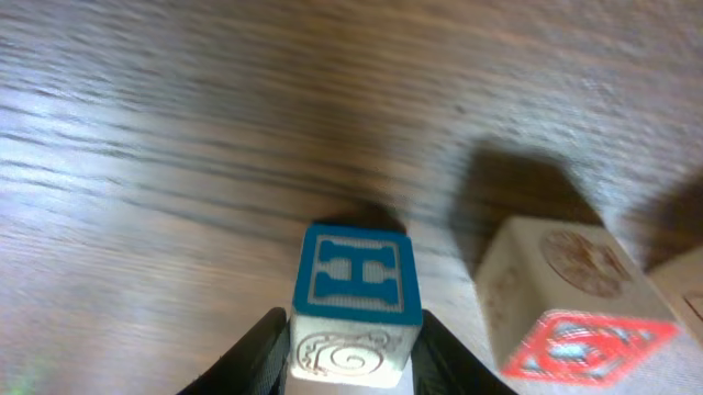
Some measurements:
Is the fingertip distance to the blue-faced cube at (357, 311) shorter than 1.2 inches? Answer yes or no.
Yes.

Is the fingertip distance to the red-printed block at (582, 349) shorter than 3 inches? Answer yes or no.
Yes.

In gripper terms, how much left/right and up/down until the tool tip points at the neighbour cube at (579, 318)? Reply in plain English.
Go 2.0 inches to the right and 0.6 inches up.

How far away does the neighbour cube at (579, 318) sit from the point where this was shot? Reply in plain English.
The camera is 3.0 inches from the neighbour cube at (579, 318).

